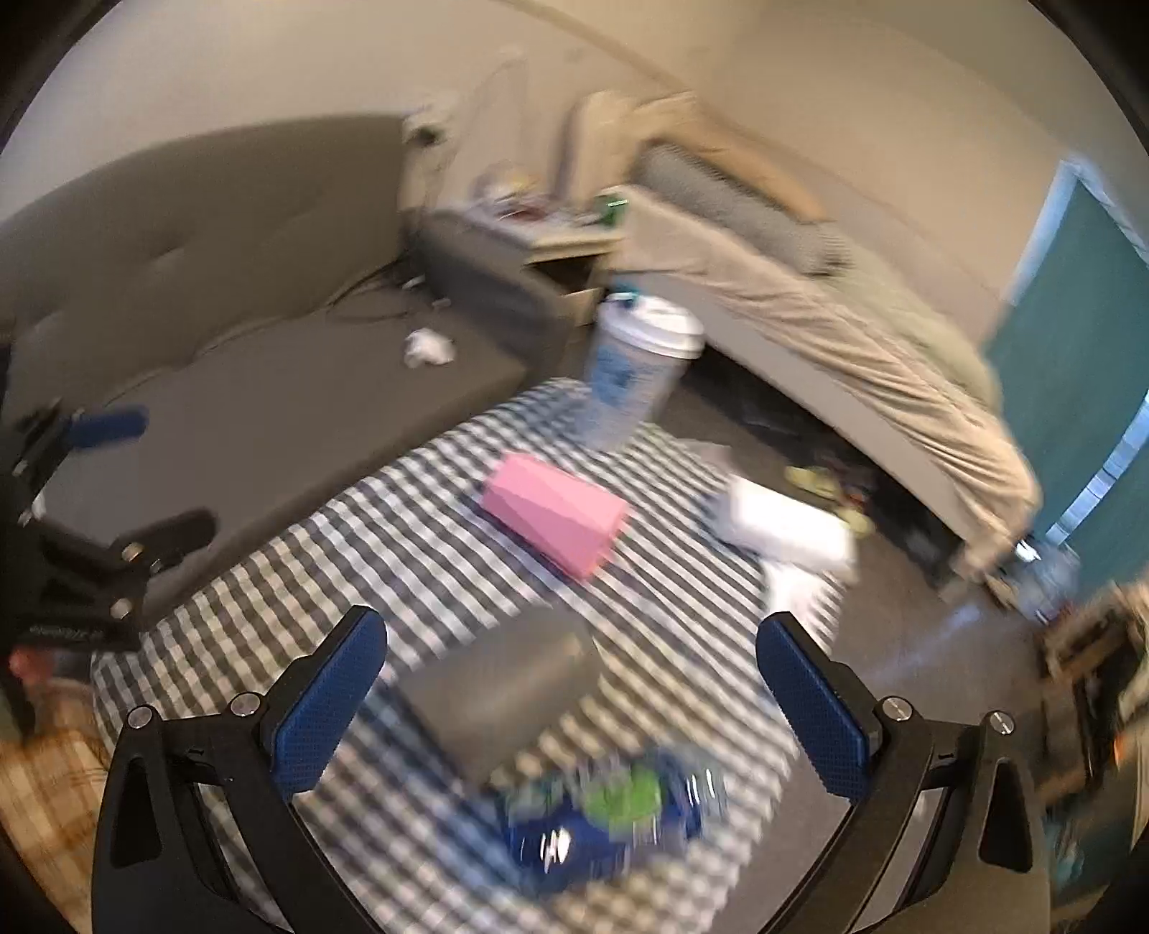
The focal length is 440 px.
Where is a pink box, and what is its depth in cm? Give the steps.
Pixel: (568, 516)
Edge pixels: (494, 473), (610, 546)
Span in the image = sqrt((610 - 494)^2 + (546 - 473)^2) = 137 px
Physical span ≈ 9.8 cm
Distance = focal length * physical span / span in the image = 440 * 9.8 / 137 = 31.5 cm
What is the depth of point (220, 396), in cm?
57.7
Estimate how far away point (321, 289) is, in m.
0.817
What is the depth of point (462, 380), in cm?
78.9
